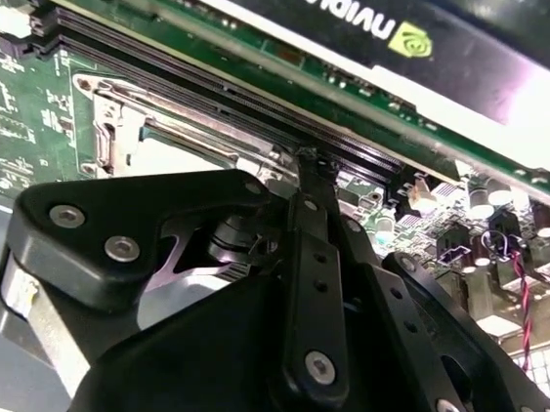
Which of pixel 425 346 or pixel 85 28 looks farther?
pixel 85 28

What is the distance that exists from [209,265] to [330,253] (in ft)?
0.123

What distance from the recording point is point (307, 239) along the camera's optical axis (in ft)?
0.311

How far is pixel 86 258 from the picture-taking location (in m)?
0.068

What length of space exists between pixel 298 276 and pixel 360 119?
0.166 feet

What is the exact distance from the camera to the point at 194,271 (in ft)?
0.354

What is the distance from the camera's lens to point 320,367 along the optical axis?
0.063m

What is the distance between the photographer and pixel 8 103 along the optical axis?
0.171 m

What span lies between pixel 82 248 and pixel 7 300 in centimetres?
2.5

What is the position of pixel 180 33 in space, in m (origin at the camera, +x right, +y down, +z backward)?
(-0.024, -0.045, -0.099)

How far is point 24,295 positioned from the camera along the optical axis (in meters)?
0.074

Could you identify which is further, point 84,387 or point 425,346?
point 425,346

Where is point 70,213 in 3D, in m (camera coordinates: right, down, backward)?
(-0.039, 0.001, -0.074)

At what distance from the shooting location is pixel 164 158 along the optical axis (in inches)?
6.54

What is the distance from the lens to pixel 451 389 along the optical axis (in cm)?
7.0

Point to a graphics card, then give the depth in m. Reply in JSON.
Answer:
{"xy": [357, 29], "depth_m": 0.044}

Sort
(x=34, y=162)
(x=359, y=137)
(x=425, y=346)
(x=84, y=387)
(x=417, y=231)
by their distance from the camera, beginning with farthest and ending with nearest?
(x=34, y=162), (x=417, y=231), (x=359, y=137), (x=425, y=346), (x=84, y=387)

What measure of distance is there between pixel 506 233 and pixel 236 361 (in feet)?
0.416
